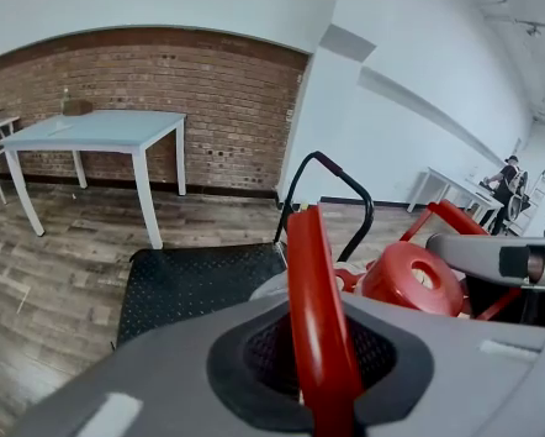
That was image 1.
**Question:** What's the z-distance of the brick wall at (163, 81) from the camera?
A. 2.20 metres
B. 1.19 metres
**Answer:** B

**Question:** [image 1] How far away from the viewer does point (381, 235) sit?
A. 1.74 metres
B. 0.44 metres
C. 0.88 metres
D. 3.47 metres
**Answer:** A

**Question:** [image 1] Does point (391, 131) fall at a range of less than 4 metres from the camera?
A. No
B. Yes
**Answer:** B

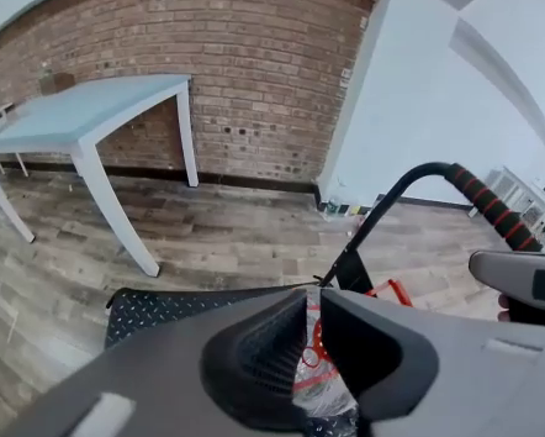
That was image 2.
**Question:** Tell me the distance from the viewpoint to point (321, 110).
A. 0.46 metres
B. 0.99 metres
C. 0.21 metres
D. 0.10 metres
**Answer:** B

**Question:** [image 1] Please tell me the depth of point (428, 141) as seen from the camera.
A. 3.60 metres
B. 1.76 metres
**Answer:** B

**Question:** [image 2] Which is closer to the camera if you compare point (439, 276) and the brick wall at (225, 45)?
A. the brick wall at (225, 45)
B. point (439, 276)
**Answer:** A

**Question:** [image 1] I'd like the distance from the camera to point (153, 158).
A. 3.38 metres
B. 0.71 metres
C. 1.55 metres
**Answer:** C

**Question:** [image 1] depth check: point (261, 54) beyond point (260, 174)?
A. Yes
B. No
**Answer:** B

